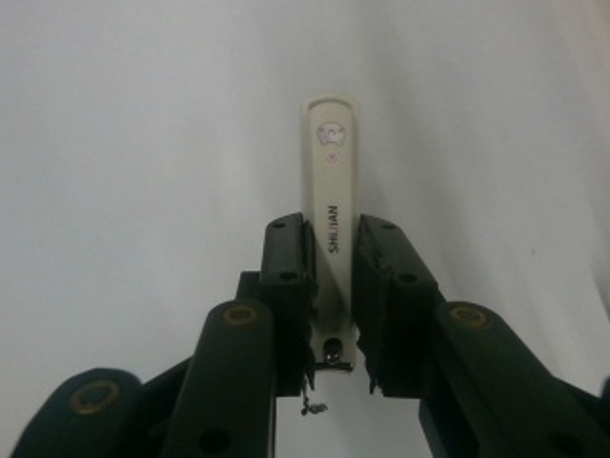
From where this photo was taken, how far away is pixel (599, 353)? Roughly is fine.
Answer: 195 mm
From where this photo was taken, how far away is pixel (416, 46)? Roughly is fine.
Answer: 187 mm
From where this photo was taken, how far away is pixel (237, 121)? Roughly is fine.
Answer: 176 mm
